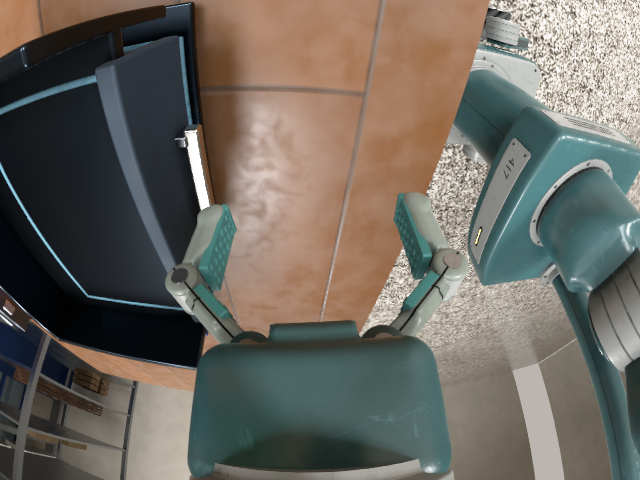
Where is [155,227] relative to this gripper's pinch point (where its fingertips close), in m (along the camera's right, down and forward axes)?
(-0.085, 0.006, 0.014)

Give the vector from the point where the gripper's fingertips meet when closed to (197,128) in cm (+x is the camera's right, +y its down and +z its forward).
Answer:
(-6.6, -5.0, 2.2)

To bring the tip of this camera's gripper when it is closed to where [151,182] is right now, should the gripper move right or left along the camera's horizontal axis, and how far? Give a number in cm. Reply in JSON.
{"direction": "left", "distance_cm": 7.9}

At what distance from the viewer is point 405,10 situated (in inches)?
5.66

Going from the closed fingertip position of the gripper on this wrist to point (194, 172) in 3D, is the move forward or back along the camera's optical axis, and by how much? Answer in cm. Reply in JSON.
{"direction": "forward", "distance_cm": 4.1}

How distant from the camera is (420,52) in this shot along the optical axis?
0.167m

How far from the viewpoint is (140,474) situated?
3.107 metres

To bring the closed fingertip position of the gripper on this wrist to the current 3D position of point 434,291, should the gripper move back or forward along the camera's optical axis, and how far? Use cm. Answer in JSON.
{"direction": "back", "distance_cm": 3.9}

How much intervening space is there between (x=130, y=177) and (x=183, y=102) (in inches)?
2.53

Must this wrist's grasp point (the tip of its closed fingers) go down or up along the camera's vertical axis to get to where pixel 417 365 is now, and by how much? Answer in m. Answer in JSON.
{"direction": "down", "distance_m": 0.039}

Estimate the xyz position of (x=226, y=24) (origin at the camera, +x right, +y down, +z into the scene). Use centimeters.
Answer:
(-6.4, -14.8, 14.8)

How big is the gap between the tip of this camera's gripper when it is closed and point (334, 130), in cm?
12.4

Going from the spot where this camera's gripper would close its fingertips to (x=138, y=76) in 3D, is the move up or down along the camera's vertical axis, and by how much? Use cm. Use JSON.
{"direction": "up", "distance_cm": 5.7}

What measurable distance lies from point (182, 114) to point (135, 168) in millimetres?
59

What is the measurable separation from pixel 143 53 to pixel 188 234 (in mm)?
119

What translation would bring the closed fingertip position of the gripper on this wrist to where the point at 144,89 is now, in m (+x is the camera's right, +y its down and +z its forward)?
(-0.076, -0.054, -0.022)

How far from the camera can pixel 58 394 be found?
2089mm

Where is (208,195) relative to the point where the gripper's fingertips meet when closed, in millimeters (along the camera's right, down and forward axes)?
(-71, -16, 56)

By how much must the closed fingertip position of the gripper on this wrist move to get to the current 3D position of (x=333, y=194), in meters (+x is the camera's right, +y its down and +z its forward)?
(0.016, -0.030, 0.147)

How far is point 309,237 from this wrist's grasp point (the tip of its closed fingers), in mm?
191
